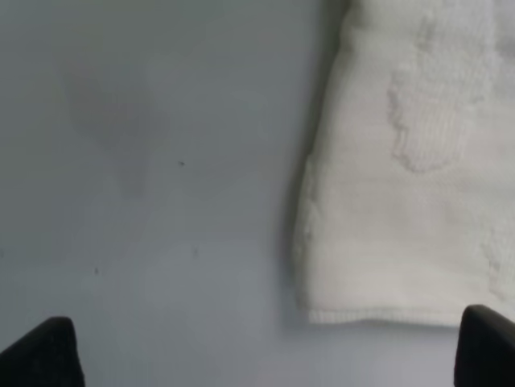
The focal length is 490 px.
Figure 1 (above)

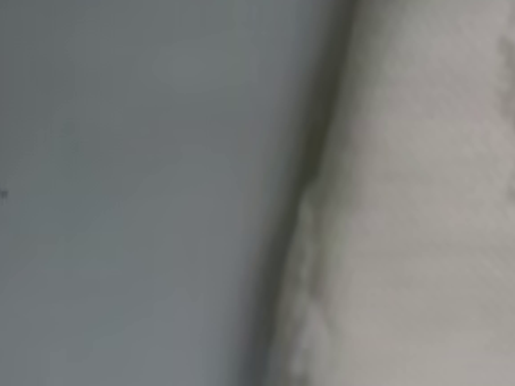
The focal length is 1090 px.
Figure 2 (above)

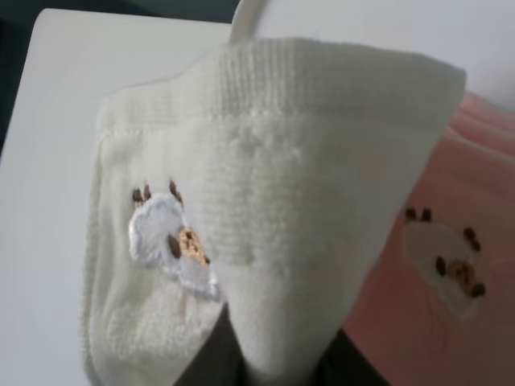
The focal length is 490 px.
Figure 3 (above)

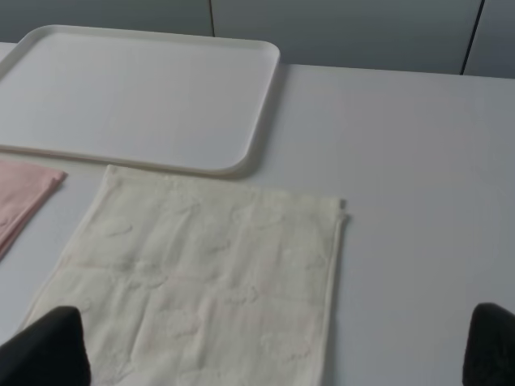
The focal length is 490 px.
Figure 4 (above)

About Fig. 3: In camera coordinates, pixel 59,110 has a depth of 0.495m.
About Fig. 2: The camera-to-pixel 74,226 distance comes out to 0.149m.
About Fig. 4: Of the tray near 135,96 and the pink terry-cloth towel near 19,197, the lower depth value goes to the pink terry-cloth towel.
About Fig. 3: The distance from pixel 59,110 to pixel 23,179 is 0.097m.
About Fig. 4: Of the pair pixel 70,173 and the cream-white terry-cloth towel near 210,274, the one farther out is pixel 70,173.
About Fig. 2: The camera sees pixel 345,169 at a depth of 0.135m.
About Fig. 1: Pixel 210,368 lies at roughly 0.198m from the camera.
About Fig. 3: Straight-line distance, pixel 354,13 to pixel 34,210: 0.385m.
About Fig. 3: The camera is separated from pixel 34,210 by 0.513m.
